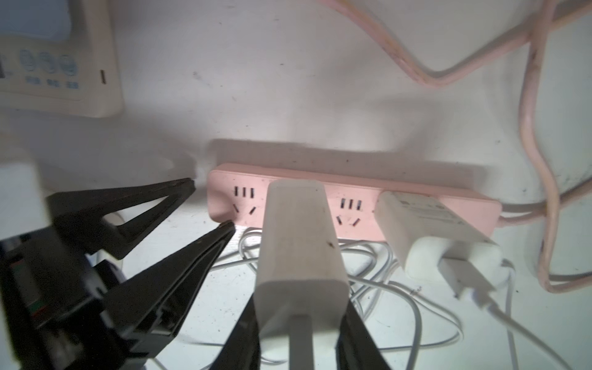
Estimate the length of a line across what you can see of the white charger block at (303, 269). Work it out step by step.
Actual size ≈ 2.9 cm
Edge pixels: (257, 269), (345, 269)
Size in pixels = 345 - 257 = 88 px
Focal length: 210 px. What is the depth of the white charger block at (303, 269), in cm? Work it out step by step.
Depth = focal length * actual size / size in pixels = 210 * 2.9 / 88 = 6.9 cm
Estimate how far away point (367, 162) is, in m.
0.174
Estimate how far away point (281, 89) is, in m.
0.161
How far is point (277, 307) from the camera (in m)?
0.068
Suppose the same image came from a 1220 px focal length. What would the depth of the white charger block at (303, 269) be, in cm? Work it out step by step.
Depth = focal length * actual size / size in pixels = 1220 * 2.9 / 88 = 40.2 cm
